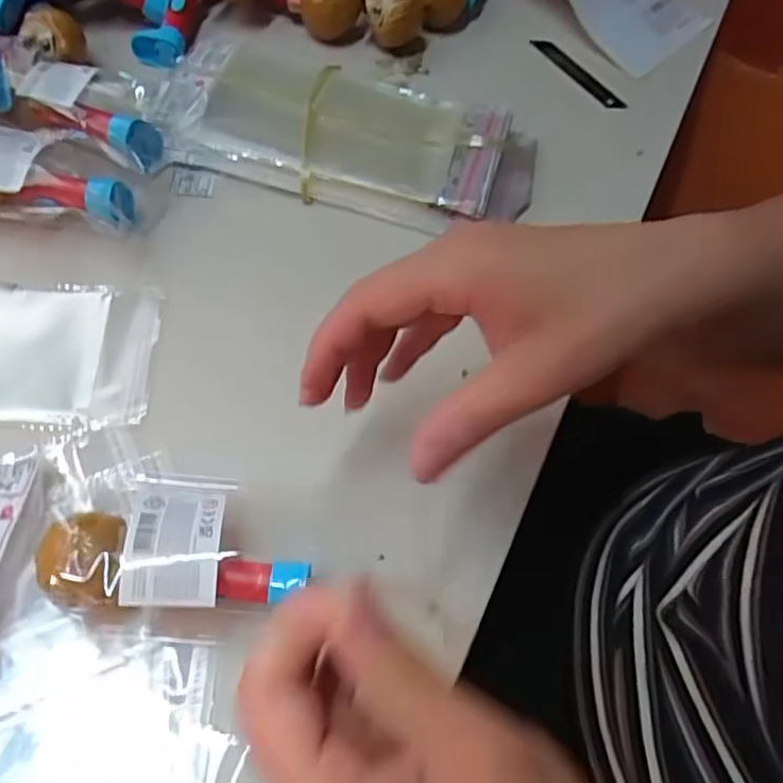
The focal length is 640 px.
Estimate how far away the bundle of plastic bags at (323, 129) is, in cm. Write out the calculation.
Edges: (161, 86), (530, 199)
Real span ~ 27.6 cm
Span in the image = sqrt((530 - 161)**2 + (199 - 86)**2) = 386 px
Distance from the camera = focal length * real span / span in the image = 640 * 27.6 / 386 = 45.8 cm
